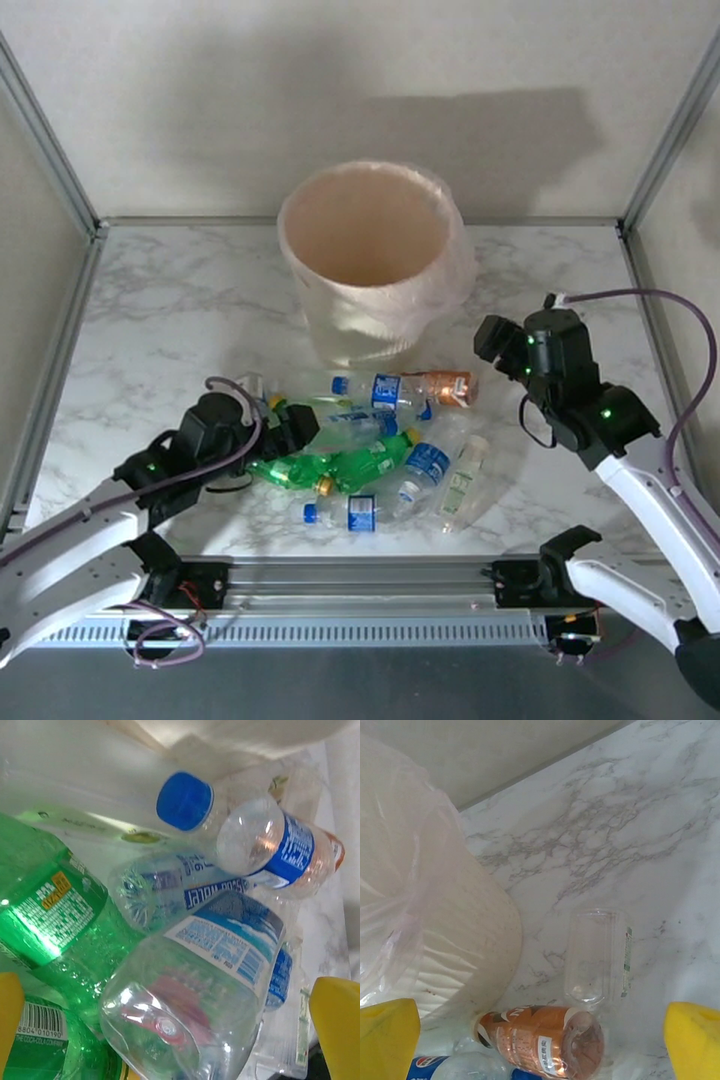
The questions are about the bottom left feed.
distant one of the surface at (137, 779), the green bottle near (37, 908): the surface at (137, 779)
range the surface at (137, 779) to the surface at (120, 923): 10 cm
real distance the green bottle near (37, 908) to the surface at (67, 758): 8 cm
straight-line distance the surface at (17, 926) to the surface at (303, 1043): 30 cm
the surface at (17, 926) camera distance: 12 cm
